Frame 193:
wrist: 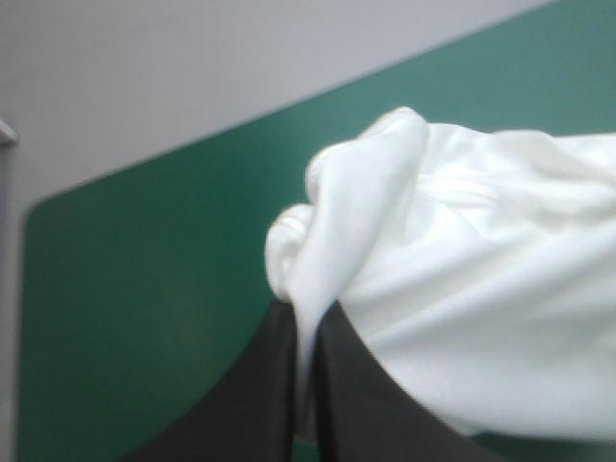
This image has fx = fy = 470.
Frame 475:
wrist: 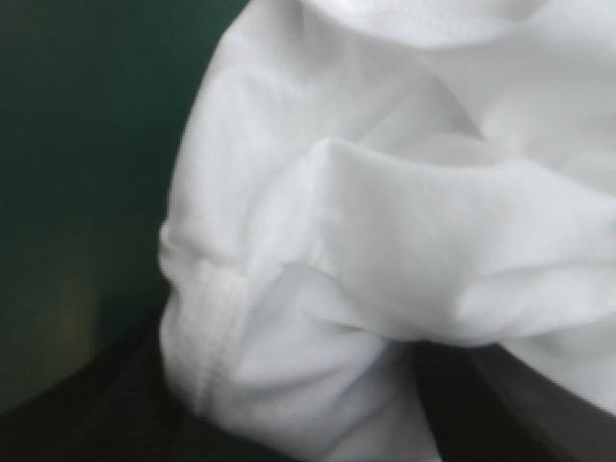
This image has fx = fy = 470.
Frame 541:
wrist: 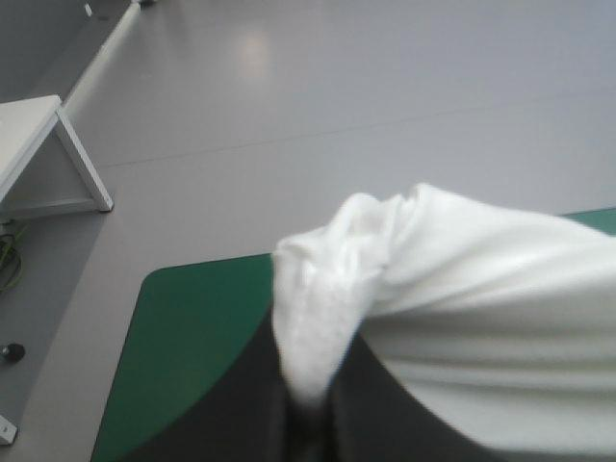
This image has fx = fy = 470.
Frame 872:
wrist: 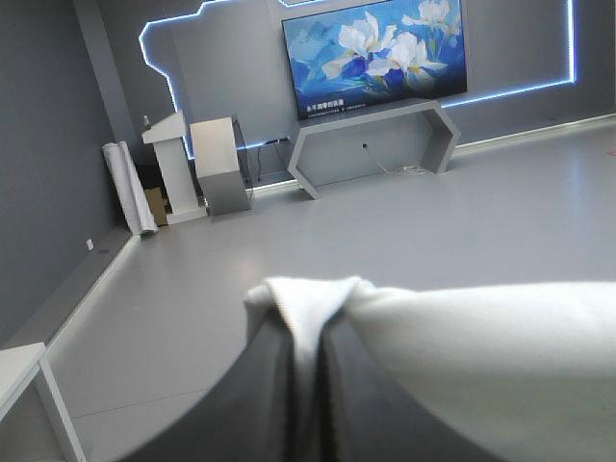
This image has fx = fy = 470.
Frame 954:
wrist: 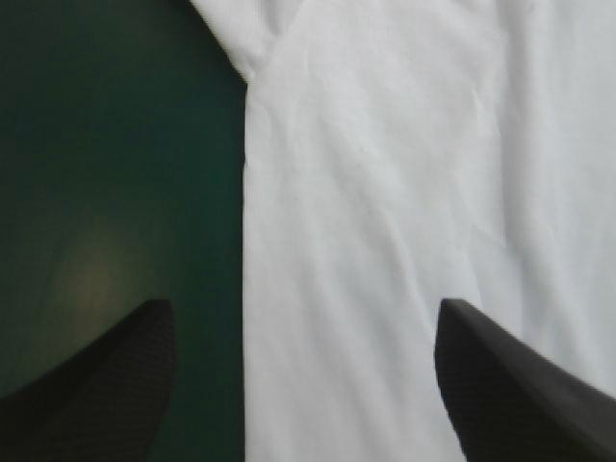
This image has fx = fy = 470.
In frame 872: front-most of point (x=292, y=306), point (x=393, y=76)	point (x=292, y=306)
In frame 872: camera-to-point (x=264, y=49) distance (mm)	2664
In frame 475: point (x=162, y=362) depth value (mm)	94
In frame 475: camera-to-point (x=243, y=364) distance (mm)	93
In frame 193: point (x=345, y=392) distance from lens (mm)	77
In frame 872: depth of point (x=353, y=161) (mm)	2711
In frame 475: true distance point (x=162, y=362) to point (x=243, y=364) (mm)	16
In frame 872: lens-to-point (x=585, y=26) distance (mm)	2689
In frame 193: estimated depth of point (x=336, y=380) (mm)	80
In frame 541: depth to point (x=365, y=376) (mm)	81
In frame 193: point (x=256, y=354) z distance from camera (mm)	90
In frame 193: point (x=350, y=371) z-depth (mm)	83
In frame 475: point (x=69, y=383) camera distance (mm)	80
